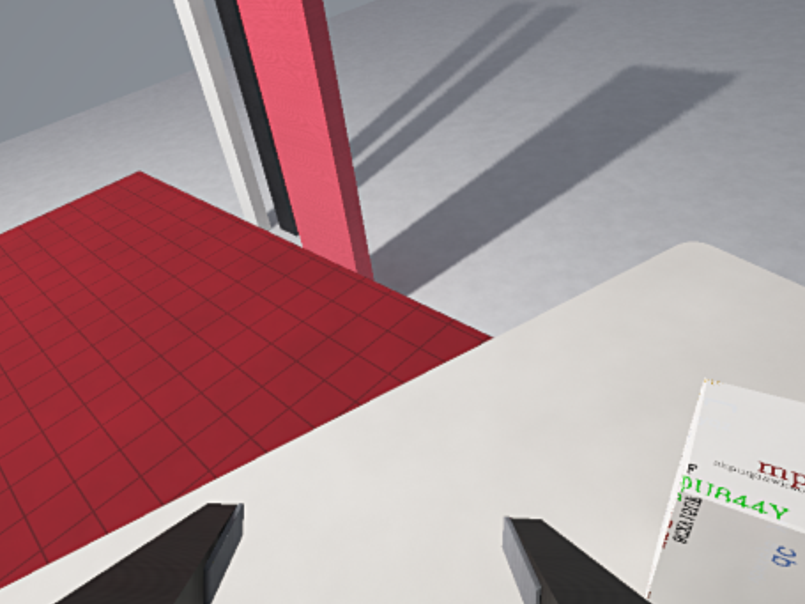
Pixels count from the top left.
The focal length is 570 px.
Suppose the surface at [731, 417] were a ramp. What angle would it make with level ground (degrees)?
around 0 deg

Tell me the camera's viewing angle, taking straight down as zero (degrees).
around 52 deg

